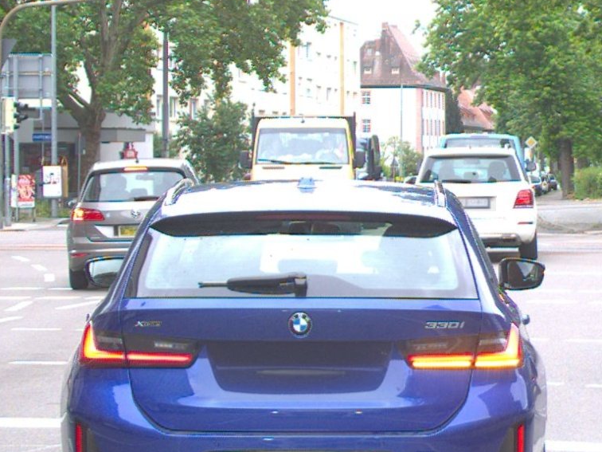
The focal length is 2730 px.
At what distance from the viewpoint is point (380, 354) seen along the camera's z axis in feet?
30.7

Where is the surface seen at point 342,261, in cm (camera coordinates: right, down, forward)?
(14, 12, 936)

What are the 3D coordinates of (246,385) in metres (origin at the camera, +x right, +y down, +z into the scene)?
(-0.19, 0.54, 9.37)

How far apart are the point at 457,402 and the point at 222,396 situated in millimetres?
805

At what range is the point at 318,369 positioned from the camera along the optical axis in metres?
9.40

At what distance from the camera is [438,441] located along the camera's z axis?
934 centimetres

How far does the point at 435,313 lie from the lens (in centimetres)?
940

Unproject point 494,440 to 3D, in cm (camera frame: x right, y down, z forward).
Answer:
(66, 73, 931)

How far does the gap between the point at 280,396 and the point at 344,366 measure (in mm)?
259

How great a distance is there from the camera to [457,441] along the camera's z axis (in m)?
9.35

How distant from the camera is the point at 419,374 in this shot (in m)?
9.36

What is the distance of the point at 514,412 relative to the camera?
9.38 metres

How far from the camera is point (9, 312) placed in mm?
29082

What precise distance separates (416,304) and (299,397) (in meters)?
0.51

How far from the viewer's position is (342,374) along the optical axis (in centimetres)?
935
